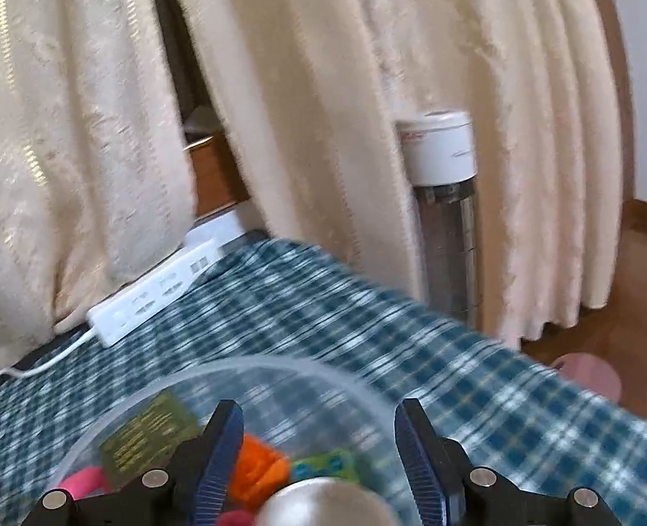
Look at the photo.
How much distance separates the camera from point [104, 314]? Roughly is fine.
0.36 m

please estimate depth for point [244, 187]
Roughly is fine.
0.54 m

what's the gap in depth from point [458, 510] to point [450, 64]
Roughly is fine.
0.56 m

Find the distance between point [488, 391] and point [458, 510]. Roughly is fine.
0.14 m

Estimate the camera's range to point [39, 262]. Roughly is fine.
0.36 m

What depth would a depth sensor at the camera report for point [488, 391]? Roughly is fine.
0.18 m

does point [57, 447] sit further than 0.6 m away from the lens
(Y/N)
N

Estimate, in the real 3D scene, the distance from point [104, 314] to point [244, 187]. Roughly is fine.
0.28 m

